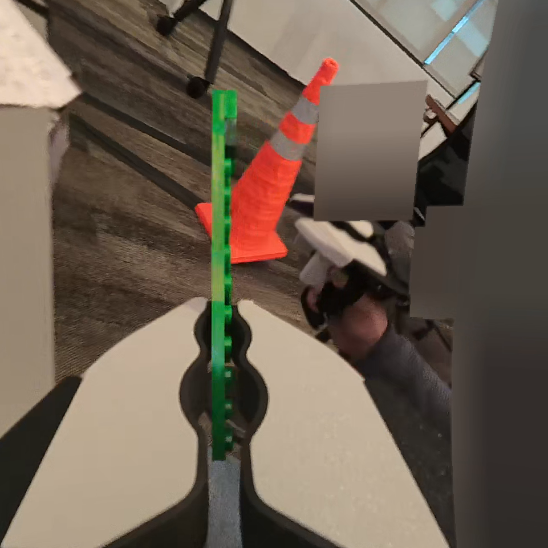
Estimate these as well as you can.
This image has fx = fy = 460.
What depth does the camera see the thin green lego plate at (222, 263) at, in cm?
Roughly 11.7 cm.

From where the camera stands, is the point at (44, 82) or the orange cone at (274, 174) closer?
It looks like the point at (44, 82) is nearer.

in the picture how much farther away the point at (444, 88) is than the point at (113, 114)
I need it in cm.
Roughly 301.5 cm.

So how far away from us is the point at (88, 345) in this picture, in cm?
It's about 101.1 cm away.

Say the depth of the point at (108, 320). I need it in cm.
110.2 cm from the camera.

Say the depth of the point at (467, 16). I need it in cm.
Roughly 452.0 cm.

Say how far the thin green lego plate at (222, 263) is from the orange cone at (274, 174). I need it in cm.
Straight line: 144.6 cm.

